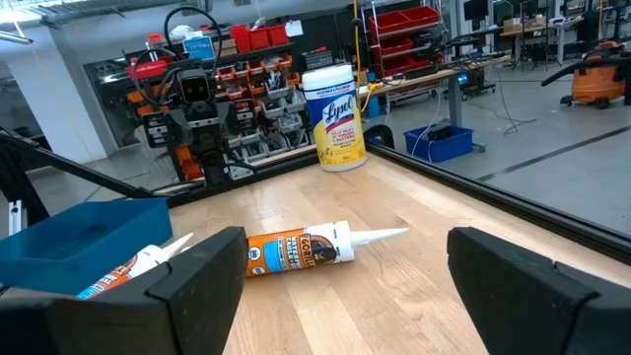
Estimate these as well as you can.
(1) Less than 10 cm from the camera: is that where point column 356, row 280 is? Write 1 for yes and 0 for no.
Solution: 0
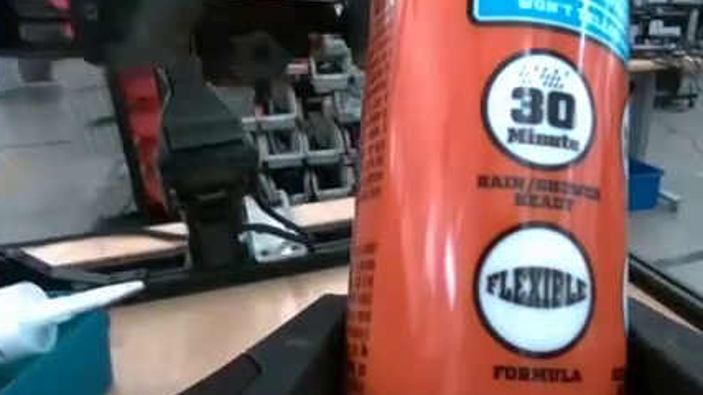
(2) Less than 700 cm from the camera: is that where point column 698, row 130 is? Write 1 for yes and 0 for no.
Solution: 1
